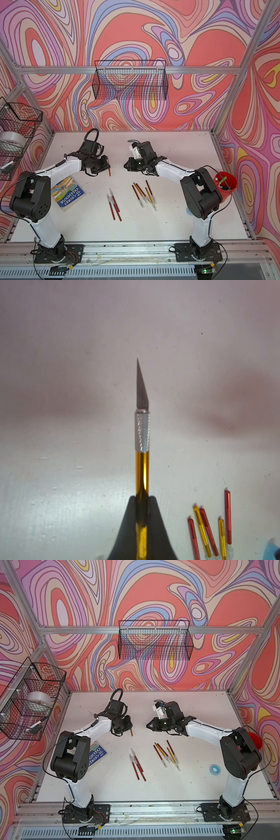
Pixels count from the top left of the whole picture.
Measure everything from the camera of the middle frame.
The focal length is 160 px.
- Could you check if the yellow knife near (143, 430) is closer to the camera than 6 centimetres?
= No.
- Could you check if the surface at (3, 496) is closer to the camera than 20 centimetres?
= Yes.
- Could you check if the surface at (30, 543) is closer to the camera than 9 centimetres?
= No.
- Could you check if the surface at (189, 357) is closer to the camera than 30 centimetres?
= Yes.
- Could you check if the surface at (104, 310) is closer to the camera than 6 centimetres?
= No.
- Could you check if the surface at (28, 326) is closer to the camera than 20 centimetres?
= Yes.
